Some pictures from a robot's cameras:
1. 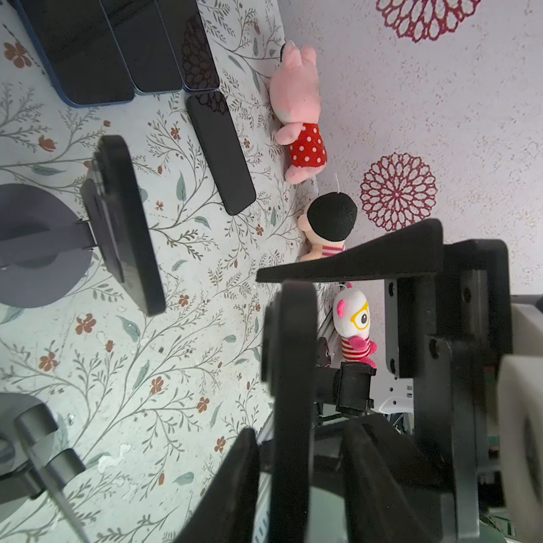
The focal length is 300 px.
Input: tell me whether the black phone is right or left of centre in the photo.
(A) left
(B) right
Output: (A) left
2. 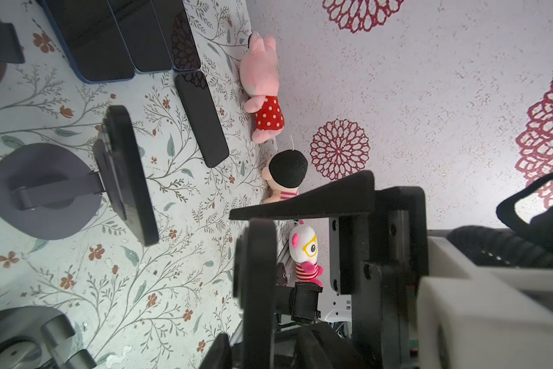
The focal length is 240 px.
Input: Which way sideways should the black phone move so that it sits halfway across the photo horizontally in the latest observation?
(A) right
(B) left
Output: (A) right
